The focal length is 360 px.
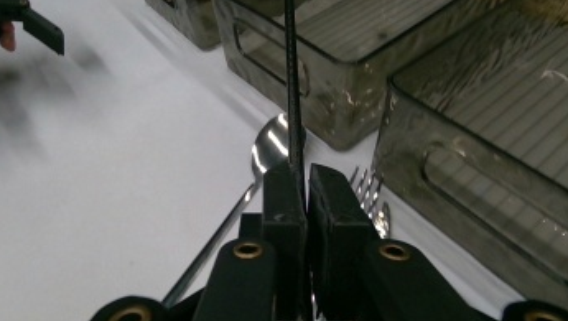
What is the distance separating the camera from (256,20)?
0.24 metres

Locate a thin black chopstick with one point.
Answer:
(292, 93)

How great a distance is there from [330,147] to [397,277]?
0.20m

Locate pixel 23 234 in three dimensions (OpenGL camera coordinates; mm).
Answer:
(-179, -51, -234)

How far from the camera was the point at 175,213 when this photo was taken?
235 millimetres

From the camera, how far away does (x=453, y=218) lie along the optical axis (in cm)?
19.7

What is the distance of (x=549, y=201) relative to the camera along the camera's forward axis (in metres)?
0.15

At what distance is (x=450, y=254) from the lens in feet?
0.67

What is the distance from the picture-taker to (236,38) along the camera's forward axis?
280mm

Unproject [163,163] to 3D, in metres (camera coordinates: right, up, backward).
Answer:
(-0.090, -0.002, -0.263)

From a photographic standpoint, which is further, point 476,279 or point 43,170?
point 43,170

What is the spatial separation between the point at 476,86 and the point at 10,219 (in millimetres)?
358

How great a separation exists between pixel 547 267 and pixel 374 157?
101 millimetres

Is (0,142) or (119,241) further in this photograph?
(0,142)

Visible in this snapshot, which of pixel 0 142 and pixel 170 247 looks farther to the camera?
pixel 0 142

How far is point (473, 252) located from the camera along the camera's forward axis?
20.0 cm

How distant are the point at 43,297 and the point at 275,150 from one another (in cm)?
16.9

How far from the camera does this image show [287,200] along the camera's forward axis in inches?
3.27
